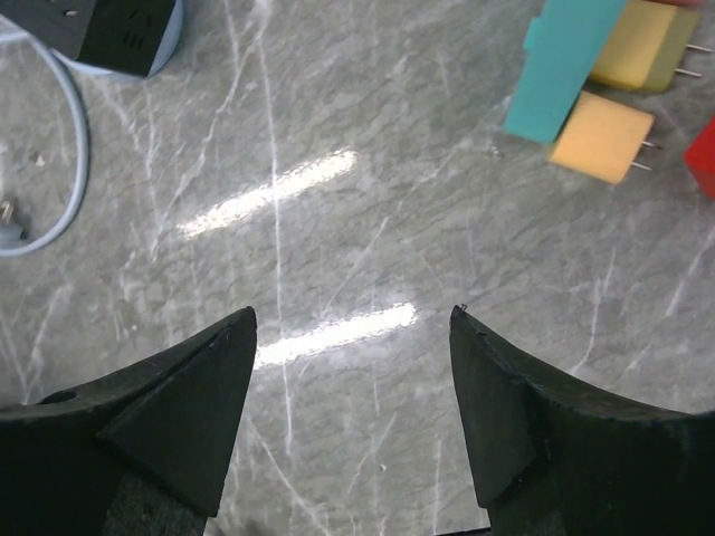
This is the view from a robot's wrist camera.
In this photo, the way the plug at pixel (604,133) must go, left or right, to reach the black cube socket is left.
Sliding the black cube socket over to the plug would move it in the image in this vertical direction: down.
